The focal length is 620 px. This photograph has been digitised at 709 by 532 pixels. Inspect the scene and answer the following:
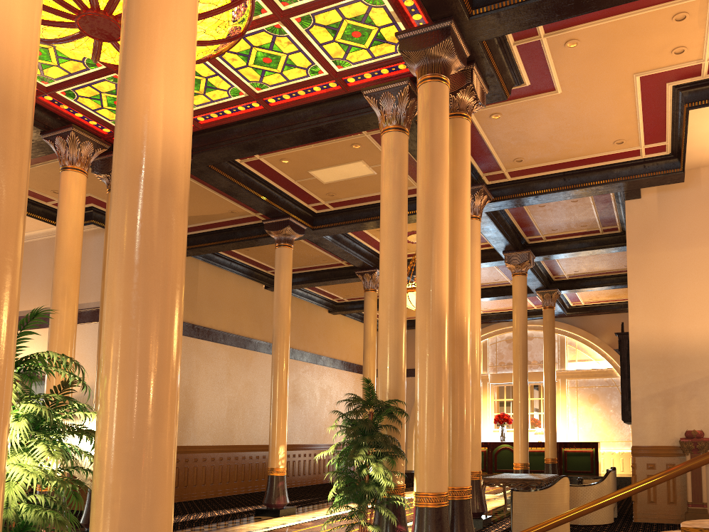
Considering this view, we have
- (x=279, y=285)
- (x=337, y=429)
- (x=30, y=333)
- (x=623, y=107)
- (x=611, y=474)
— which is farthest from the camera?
(x=337, y=429)

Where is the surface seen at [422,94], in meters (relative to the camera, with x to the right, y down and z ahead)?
(0.73, -1.84, 7.16)

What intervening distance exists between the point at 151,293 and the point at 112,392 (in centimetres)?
47

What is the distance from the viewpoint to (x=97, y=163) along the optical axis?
34.2 ft

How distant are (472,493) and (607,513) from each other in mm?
2364

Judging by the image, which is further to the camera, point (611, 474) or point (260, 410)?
point (260, 410)

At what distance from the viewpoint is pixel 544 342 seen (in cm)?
1792

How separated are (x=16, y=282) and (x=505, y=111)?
26.8 ft

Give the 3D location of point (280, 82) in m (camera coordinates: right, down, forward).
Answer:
(-1.00, -2.38, 8.89)

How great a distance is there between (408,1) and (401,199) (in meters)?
2.12

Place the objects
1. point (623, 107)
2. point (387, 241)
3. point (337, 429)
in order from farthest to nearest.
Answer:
point (337, 429), point (623, 107), point (387, 241)

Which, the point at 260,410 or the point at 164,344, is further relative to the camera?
the point at 260,410

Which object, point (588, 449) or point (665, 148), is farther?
point (588, 449)

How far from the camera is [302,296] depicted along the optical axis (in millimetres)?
19879

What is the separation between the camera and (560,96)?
29.4ft

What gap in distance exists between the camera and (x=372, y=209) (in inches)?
511

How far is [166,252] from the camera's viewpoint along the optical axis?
2.98 meters

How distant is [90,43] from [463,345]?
5.21 m

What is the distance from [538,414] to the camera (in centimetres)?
2179

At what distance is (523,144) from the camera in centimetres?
1033

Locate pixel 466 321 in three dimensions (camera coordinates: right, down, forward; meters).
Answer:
(1.32, 0.64, 7.18)

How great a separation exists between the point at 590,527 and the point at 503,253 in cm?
703

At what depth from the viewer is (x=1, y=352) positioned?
2.20 meters
